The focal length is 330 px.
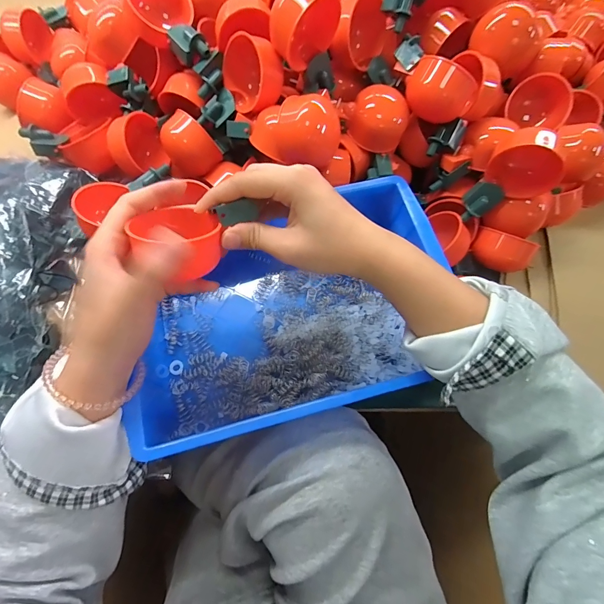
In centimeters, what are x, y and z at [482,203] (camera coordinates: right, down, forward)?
(18.9, -10.3, 34.8)

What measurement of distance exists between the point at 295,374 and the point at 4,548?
0.798 feet

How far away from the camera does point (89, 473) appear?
0.768 feet

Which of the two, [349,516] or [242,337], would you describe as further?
[242,337]

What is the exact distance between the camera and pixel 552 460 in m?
0.213

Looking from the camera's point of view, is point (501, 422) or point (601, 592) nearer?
point (601, 592)

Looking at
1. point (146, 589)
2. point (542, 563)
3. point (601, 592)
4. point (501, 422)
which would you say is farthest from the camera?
point (146, 589)

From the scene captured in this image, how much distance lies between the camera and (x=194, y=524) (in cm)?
45.7

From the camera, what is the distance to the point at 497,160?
34.2 cm

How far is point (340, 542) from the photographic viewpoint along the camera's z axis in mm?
271

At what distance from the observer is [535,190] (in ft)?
1.075

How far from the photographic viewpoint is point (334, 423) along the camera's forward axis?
30.6cm

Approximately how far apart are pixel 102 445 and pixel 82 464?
0.016 metres

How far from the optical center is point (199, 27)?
348 millimetres

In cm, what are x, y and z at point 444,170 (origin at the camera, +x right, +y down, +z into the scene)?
(15.5, -14.4, 36.4)

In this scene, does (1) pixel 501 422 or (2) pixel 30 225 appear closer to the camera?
(1) pixel 501 422

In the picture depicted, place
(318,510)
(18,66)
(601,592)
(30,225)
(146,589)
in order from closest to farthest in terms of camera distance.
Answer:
(601,592) < (318,510) < (30,225) < (18,66) < (146,589)

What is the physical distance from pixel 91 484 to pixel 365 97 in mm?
417

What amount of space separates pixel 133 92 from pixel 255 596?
0.592m

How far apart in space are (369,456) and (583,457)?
0.148 meters

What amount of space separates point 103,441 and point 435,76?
1.391 ft

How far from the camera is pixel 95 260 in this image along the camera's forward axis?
0.720 feet

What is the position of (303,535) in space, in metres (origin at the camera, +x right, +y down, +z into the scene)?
(0.002, 0.196, 0.281)
